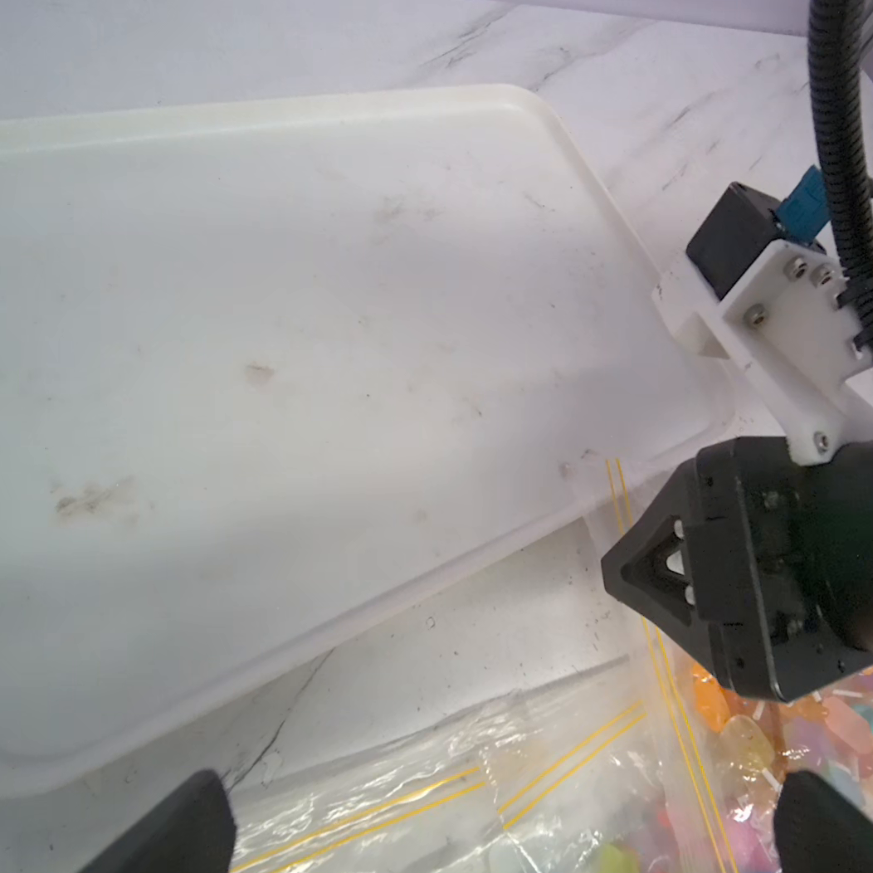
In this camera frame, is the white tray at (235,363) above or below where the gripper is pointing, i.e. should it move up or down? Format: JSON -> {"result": "up"}
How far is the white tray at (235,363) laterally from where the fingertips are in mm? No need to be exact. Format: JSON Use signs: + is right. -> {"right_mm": -125}
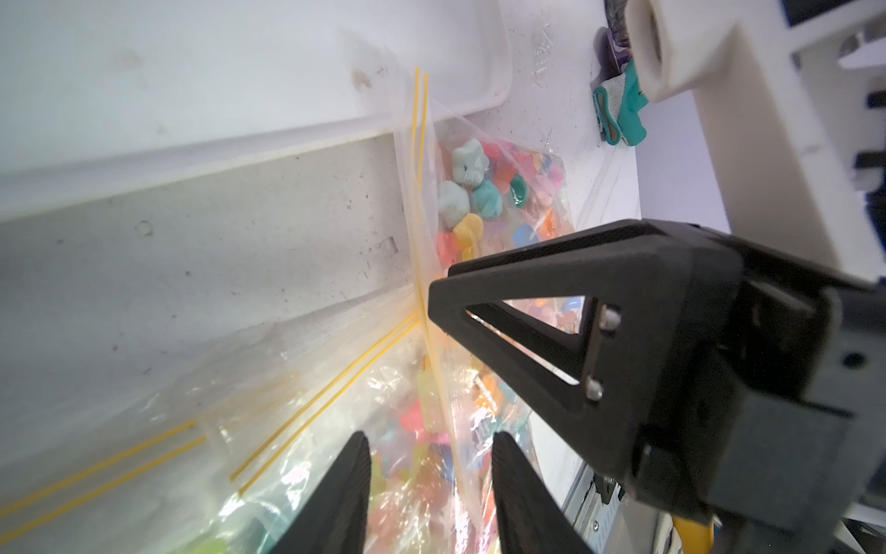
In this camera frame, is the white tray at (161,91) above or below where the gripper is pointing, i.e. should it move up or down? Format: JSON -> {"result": "up"}
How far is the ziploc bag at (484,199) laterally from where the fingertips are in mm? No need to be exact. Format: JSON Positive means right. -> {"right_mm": 29}
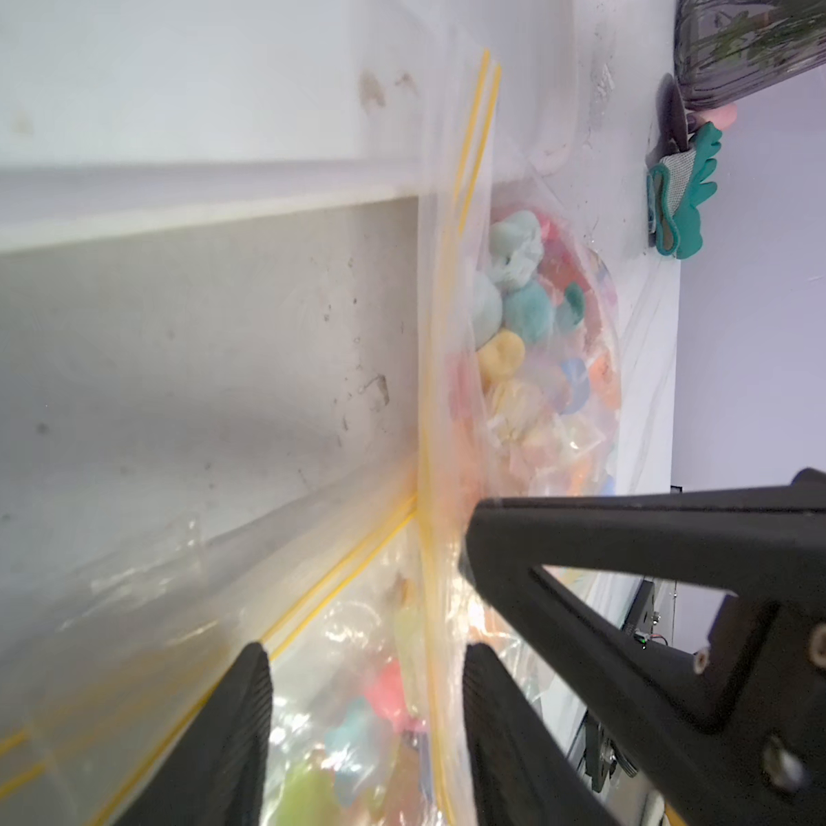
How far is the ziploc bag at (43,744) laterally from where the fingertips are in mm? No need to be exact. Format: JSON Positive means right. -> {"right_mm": -52}
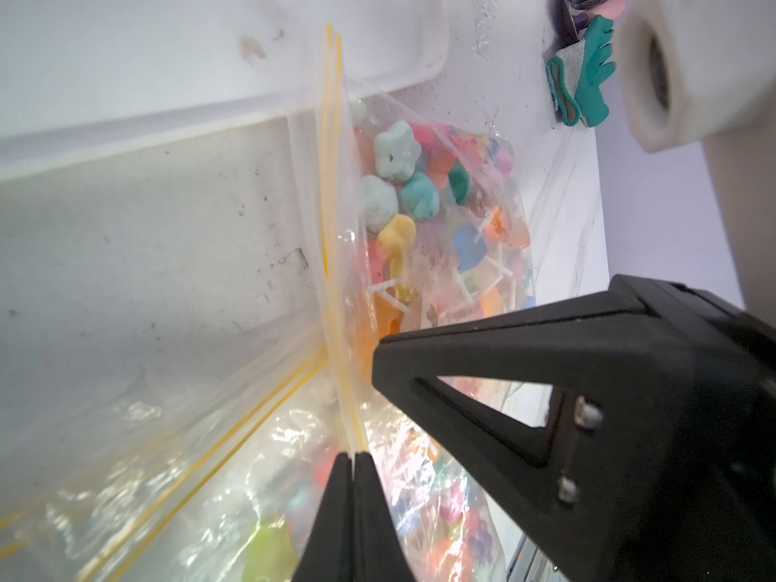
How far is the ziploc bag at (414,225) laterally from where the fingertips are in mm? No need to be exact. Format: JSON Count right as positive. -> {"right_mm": 26}
